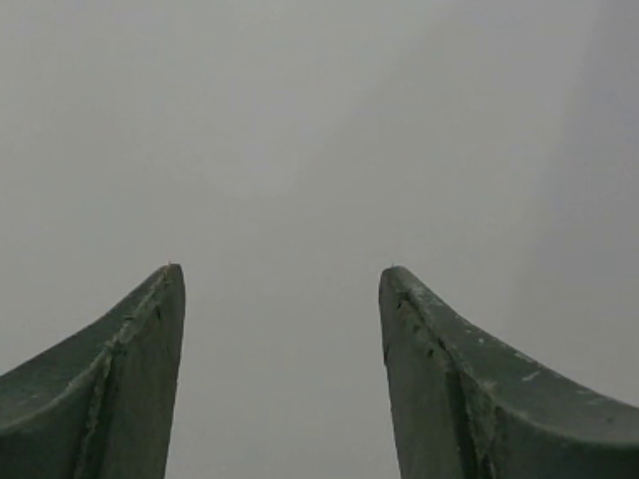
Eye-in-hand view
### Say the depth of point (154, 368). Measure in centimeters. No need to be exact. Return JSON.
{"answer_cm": 12}

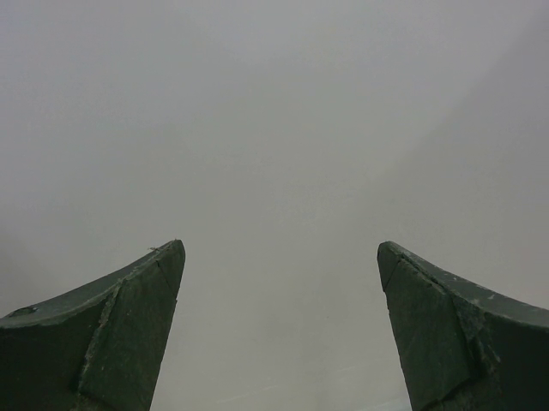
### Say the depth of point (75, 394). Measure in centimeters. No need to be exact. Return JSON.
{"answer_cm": 7}

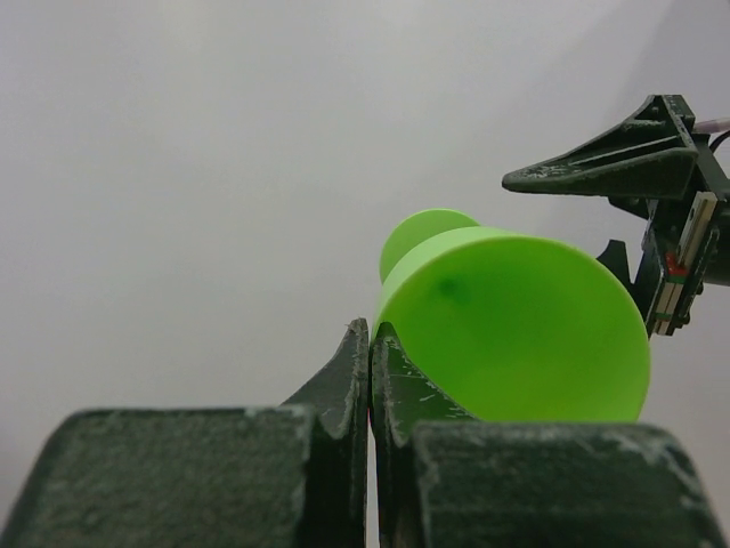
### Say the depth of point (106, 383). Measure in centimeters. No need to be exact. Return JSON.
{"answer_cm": 44}

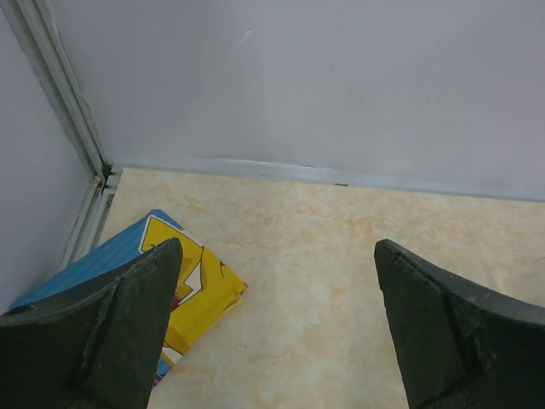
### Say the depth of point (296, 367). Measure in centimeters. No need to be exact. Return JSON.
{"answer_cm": 44}

